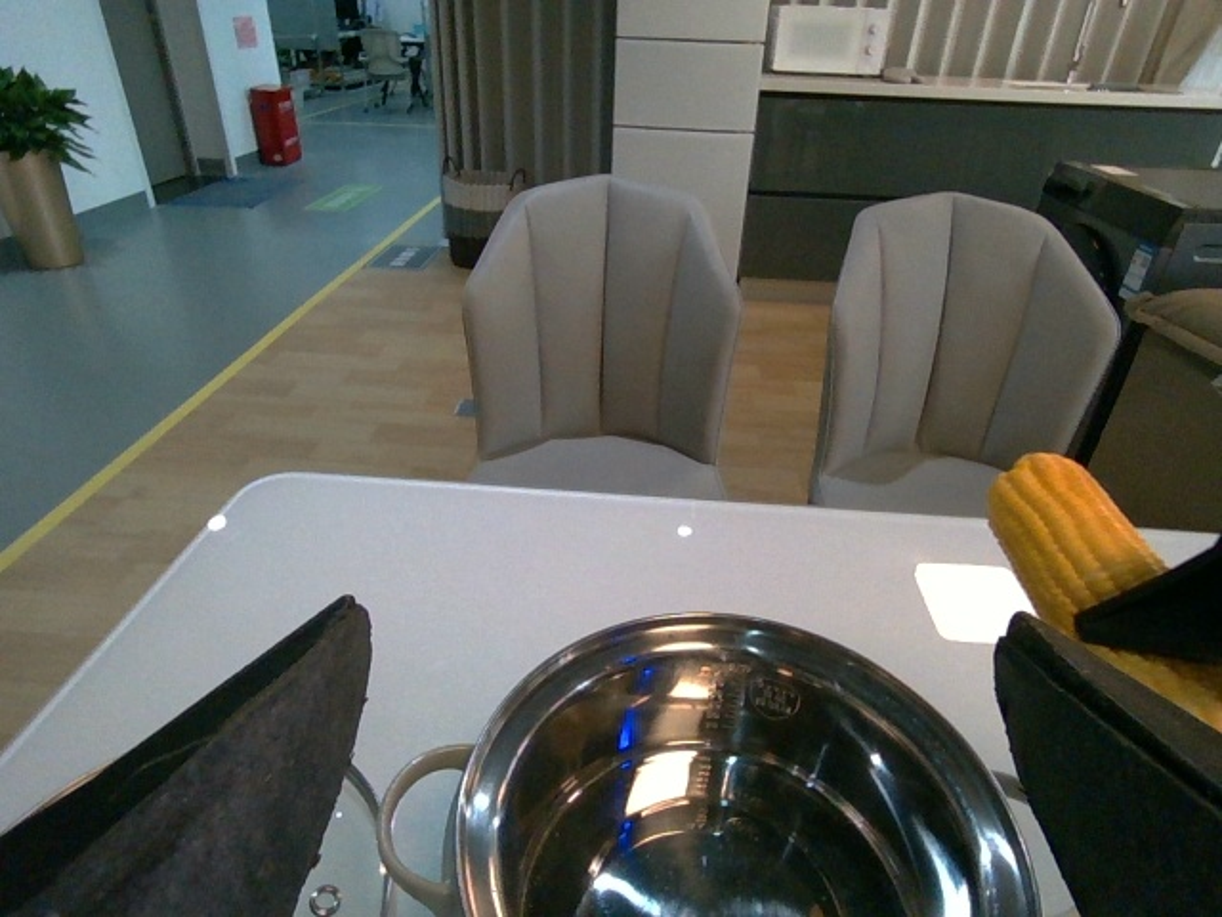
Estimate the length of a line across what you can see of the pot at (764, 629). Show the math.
Actual size ≈ 26.9 cm
Edge pixels: (409, 765), (982, 765)
Apparent size = 982 − 409 = 573 px
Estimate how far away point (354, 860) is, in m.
0.445
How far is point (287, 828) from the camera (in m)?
0.080
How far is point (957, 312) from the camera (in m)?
1.264
